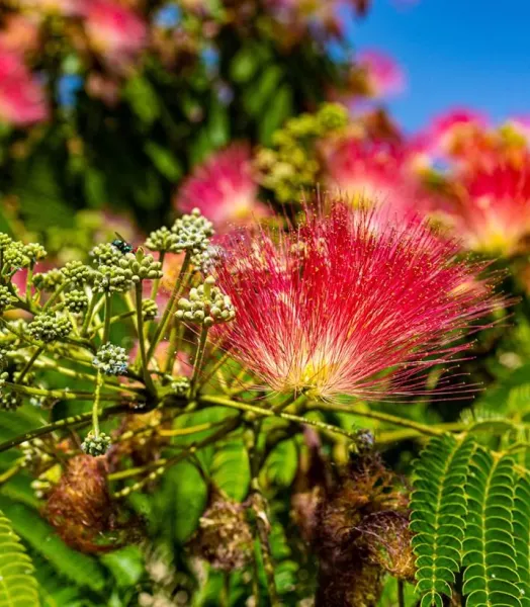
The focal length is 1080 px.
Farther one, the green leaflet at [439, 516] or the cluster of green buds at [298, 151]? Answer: the cluster of green buds
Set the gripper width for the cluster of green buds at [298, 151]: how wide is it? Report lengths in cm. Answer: 1.9 cm
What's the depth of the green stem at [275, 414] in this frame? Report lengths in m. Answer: 0.192 m
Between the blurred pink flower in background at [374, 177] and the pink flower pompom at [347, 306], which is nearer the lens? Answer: the pink flower pompom
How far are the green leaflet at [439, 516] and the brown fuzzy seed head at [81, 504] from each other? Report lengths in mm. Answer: 66 mm
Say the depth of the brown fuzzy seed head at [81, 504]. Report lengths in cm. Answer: 20.1 cm
